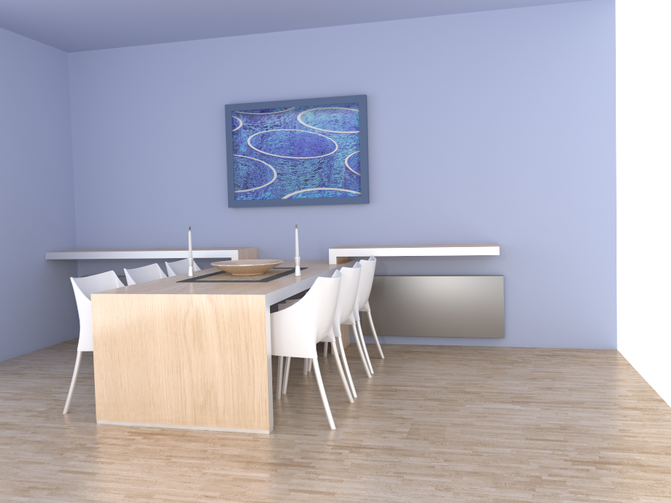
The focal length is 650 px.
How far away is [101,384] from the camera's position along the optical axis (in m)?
3.55

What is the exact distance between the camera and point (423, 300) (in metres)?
5.39

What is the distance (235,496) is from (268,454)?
450mm

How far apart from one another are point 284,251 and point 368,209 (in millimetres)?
835

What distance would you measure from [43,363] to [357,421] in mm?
2873

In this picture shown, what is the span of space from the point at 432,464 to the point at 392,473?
21cm

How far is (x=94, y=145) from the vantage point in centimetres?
607

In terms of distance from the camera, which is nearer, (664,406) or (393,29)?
(664,406)

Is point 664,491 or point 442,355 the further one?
point 442,355

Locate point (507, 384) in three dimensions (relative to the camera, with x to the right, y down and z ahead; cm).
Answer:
(110, 85, 420)

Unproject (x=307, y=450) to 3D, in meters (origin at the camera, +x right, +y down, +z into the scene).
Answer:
(-0.13, 0.94, 3.10)

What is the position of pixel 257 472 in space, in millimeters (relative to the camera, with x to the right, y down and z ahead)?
(-339, 964, 2849)

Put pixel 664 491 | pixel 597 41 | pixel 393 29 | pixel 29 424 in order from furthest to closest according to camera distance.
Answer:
pixel 393 29 → pixel 597 41 → pixel 29 424 → pixel 664 491

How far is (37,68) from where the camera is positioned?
5651 mm

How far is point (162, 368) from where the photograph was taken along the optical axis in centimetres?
346

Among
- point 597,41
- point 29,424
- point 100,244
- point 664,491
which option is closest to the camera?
point 664,491

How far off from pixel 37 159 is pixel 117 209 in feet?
2.67

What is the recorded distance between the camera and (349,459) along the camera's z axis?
2975 mm

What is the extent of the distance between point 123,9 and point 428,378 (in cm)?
351

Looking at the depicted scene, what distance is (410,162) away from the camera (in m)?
5.41

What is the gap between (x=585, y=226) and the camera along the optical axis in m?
5.14

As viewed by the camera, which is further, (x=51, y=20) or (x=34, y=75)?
(x=34, y=75)

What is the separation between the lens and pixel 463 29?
5.25 metres
